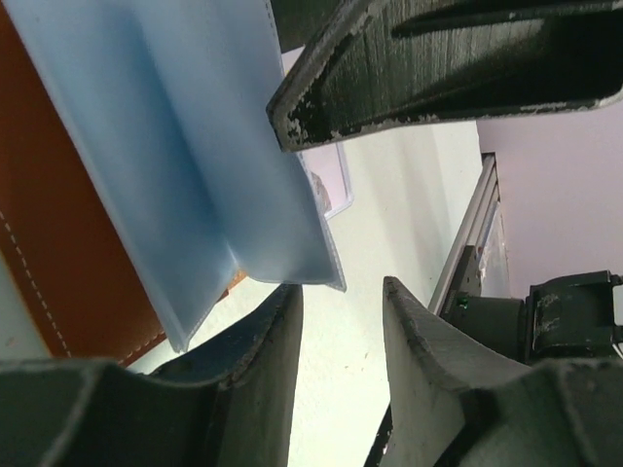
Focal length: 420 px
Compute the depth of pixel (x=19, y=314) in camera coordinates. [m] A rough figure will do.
~0.11 m
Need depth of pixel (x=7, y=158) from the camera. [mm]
~104 mm
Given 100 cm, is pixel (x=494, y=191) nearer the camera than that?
yep
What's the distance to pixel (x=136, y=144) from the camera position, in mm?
~115 mm
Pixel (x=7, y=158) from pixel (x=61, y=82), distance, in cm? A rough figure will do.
~2 cm
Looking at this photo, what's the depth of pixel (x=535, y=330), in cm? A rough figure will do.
~34 cm
